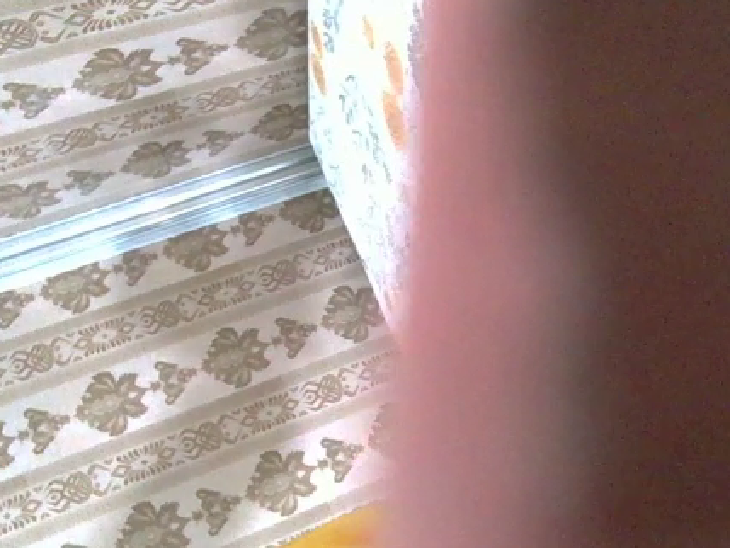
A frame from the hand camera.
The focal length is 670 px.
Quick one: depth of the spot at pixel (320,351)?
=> Its depth is about 736 mm.
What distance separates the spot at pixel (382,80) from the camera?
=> I'd estimate 419 mm.
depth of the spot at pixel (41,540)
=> Somewhere near 659 mm.
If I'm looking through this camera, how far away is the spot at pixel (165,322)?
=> Roughly 735 mm from the viewpoint.
